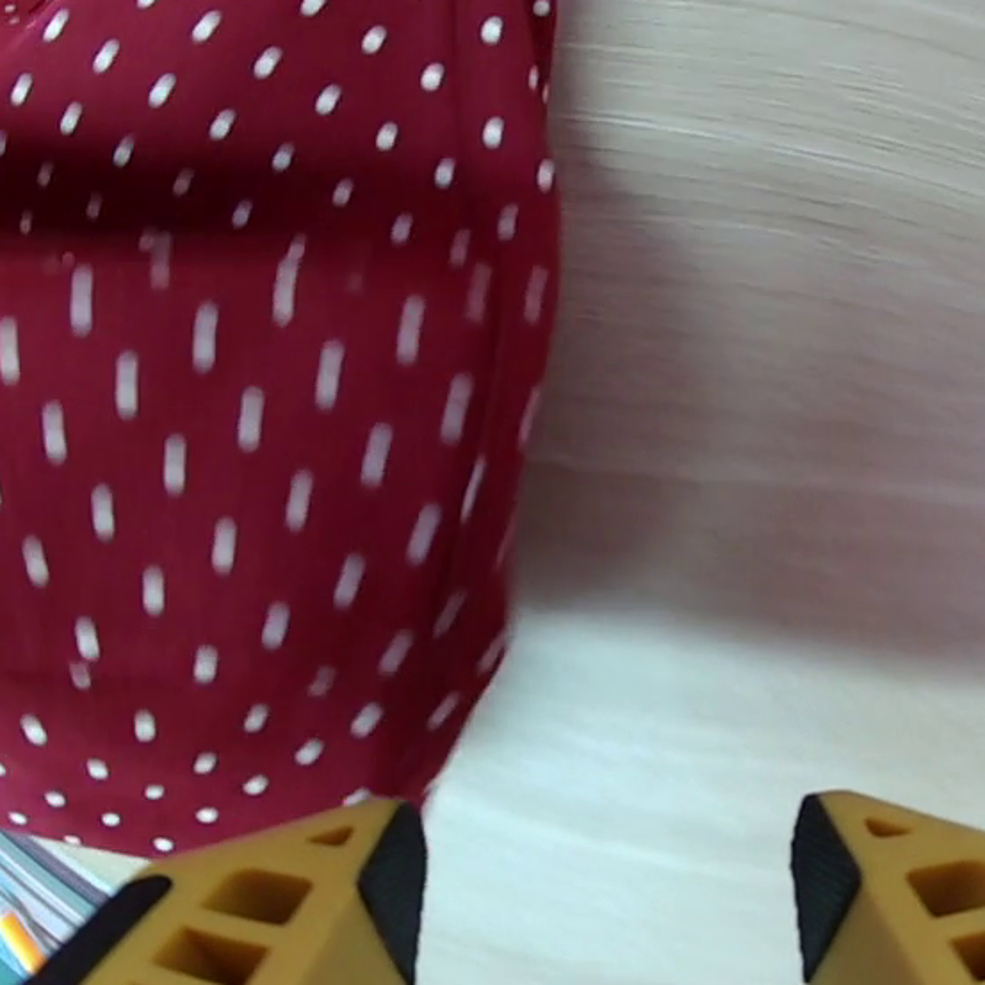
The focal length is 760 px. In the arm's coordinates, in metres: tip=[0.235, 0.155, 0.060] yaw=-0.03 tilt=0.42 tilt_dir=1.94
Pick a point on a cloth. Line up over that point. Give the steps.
Cloth: at (202, 385)
Spot straight below the gripper: (654, 687)
Offset right in the picture ≈ -0.064 m
Offset up in the picture ≈ 0.060 m
Picture right, in the arm's axes = (cos(yaw), sin(yaw)) = (cos(-0.03), sin(-0.03)) = (1.000, -0.030)
Picture up, in the arm's axes = (-sin(yaw), cos(yaw)) = (0.030, 1.000)
Move = offset right × picture right + offset up × picture up = -0.064 × (1.000, -0.030) + 0.060 × (0.030, 1.000) = (-0.062, 0.062) m
Target = tip + move = (0.235, 0.155) + (-0.062, 0.062) = (0.173, 0.217) m
Length of the move = √((-0.062)² + 0.062²) = 0.088 m
Already lined up (within 0.02 m)? 0.088 ≥ 0.02, so no
